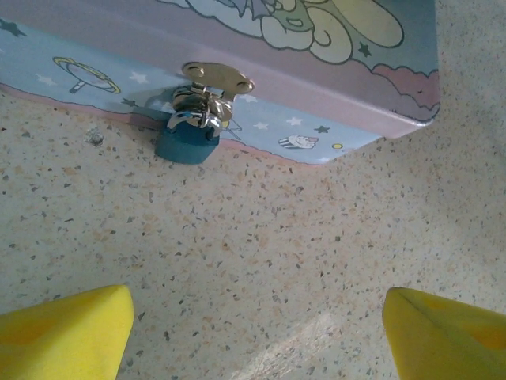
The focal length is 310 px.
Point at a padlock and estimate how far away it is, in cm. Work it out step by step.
Position in the image: (187, 142)
Edge pixels: (165, 129), (213, 148)
Size in the image = sqrt((213 - 165)^2 + (148 - 129)^2) = 52 px
Real size ≈ 2.2 cm
Depth = focal length * real size / size in the image = 310 * 2.2 / 52 = 13.1 cm
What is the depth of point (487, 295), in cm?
21.9
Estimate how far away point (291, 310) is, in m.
0.16
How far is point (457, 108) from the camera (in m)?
0.25
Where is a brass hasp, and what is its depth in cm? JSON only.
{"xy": [217, 79], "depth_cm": 9.8}
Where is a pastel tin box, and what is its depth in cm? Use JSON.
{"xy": [332, 71], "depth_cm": 10.0}
